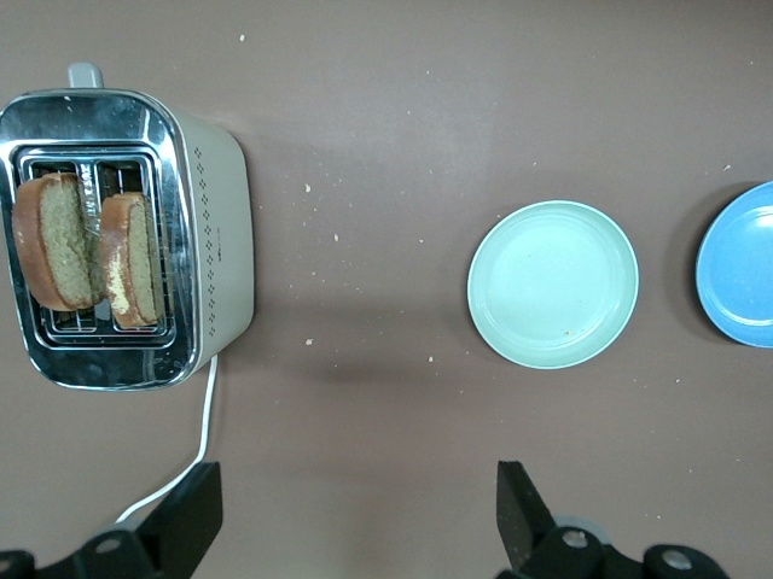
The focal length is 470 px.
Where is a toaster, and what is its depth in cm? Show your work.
Location: (125, 141)
Edges: (117, 89), (138, 389)
Apparent size = √((138 - 117)² + (389 - 89)²) = 301 px
Physical size ≈ 24.3 cm
Distance = focal length × physical size / apparent size = 470 × 24.3 / 301 = 37.9 cm
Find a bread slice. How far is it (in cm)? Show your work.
Location: (63, 276)
Edges: (42, 178), (68, 310)
Apparent size = √((68 - 42)² + (310 - 178)²) = 135 px
Physical size ≈ 9.9 cm
Distance = focal length × physical size / apparent size = 470 × 9.9 / 135 = 34.5 cm
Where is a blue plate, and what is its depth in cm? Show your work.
Location: (733, 272)
Edges: (734, 200), (734, 339)
Apparent size = 339 - 200 = 139 px
Physical size ≈ 16.3 cm
Distance = focal length × physical size / apparent size = 470 × 16.3 / 139 = 55.1 cm
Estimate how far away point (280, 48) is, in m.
0.52
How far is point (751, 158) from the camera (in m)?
0.53
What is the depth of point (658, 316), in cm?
56.8
